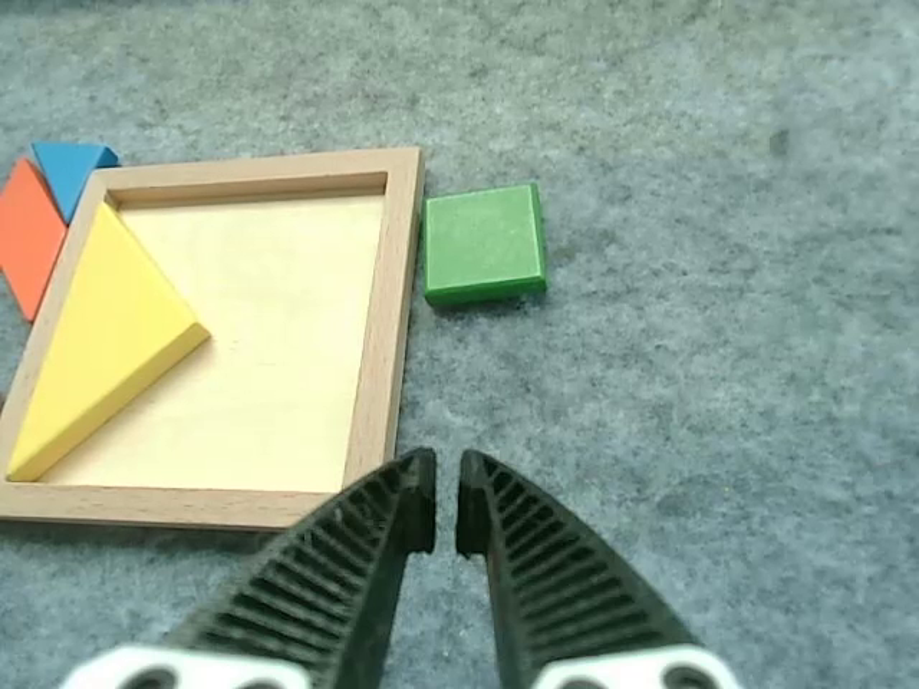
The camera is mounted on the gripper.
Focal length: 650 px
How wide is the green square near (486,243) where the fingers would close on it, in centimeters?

Looks like 3.4 cm.

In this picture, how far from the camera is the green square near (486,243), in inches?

That's 7.3 in.

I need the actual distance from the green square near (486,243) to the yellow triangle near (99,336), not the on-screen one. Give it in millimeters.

I'd say 119 mm.

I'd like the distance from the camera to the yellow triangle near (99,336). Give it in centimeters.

19.5 cm, roughly.

